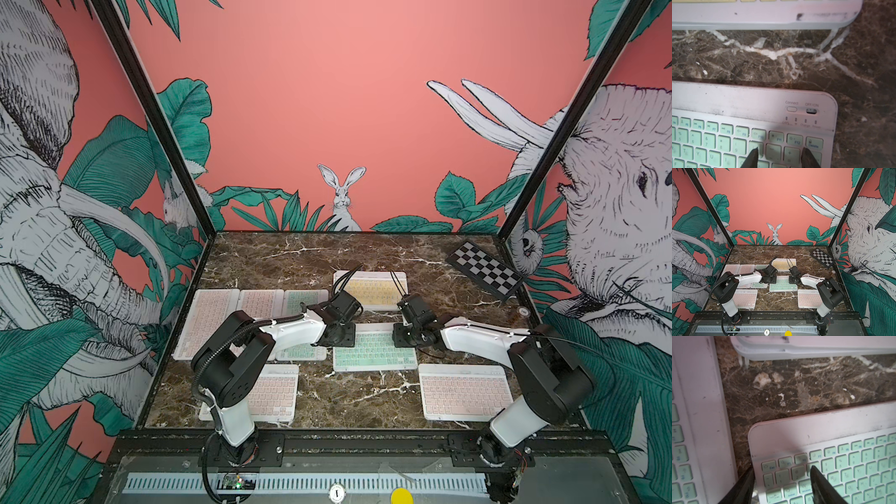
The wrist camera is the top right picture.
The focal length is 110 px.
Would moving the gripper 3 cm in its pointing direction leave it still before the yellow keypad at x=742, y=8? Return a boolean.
true
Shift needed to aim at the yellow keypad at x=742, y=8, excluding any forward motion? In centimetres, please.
left by 3.1 cm, then up by 10.5 cm
